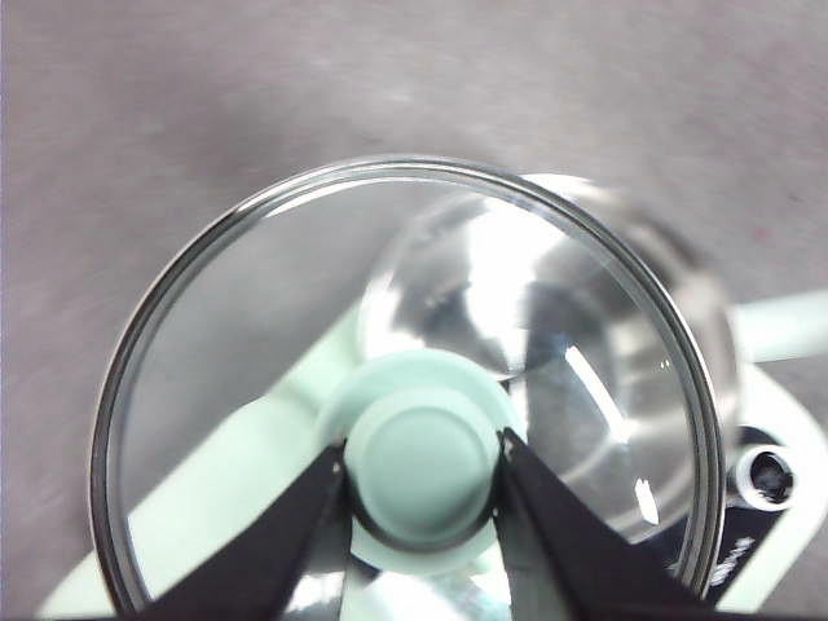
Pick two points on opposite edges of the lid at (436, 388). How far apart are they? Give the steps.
Real size ≈ 15.1 cm
Edges: (104, 388), (709, 388)
Size in pixels = 709 − 104 = 605 px
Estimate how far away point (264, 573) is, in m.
0.075
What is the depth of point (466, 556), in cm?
10.8
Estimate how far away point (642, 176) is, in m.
0.411
